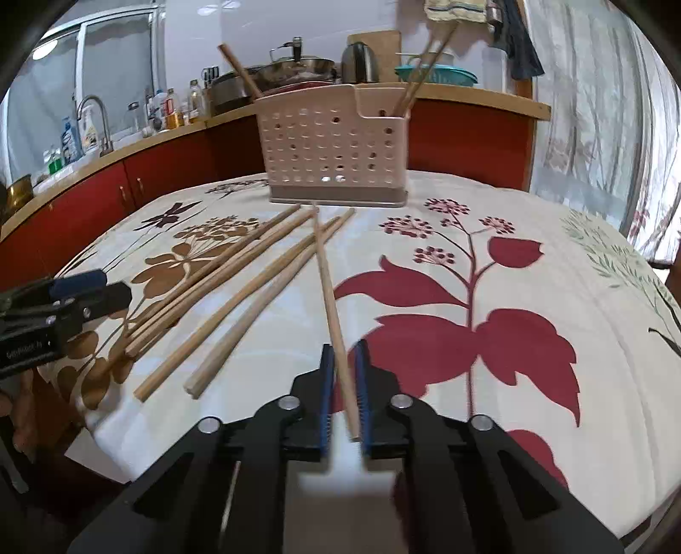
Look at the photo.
Q: Can you tell me which is farther away, pixel 387,381 or the holder at pixel 336,145? Use a full sentence.
A: Between pixel 387,381 and the holder at pixel 336,145, the more distant from the lens is the holder at pixel 336,145.
Q: Is pixel 237,105 in front of pixel 262,436, as seen from the camera? Yes or no?
A: no
Q: Say the depth of pixel 236,145. (in cm) Roughly is fine. Use a full sentence.
A: The camera depth at pixel 236,145 is 80 cm.
Q: What is the Euclidean distance between the holder at pixel 336,145 and pixel 236,145 in cm? Roughly is fine. Use a full sentence.
A: Measured in 3D, the distance from the holder at pixel 336,145 to pixel 236,145 is 75 cm.
Q: is the camera less than 50 cm away from pixel 305,179
Yes or no?
A: yes
Q: How far into the scene is pixel 345,406, counting from the camera in cm? Roughly is fine. Use a full sentence.
A: Seen from the camera, pixel 345,406 lies at a depth of 11 cm.
Q: How far does pixel 476,223 lie from the point of view of this shot in cm? Roughly is fine. Use a full sentence.
A: The image puts pixel 476,223 at a depth of 25 cm.
